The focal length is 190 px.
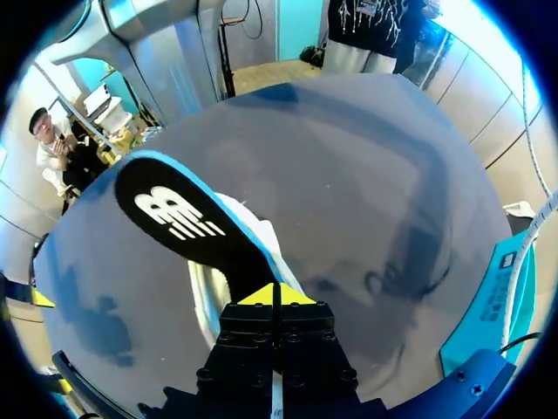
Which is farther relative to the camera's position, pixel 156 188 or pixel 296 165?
pixel 296 165

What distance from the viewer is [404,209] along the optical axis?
246 mm

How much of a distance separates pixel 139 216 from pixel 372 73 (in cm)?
68.8

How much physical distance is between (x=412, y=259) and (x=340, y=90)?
39.4 centimetres

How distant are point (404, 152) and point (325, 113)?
0.176m

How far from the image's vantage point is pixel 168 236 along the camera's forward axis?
0.114m

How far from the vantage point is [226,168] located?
269 mm

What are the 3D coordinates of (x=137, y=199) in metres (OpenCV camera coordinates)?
(-0.084, -0.008, 0.087)

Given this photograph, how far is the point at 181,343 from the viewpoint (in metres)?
0.177

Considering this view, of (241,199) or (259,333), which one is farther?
(241,199)

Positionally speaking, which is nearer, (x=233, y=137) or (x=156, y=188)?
(x=156, y=188)

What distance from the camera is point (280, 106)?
0.323 m

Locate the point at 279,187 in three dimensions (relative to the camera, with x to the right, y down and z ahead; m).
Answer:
(0.002, -0.037, 0.257)

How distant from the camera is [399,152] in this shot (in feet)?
0.947

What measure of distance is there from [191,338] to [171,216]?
0.186 metres

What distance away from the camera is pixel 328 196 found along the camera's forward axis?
0.827 feet

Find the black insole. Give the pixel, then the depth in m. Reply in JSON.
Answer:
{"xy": [187, 218], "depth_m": 0.107}

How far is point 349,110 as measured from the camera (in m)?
0.325
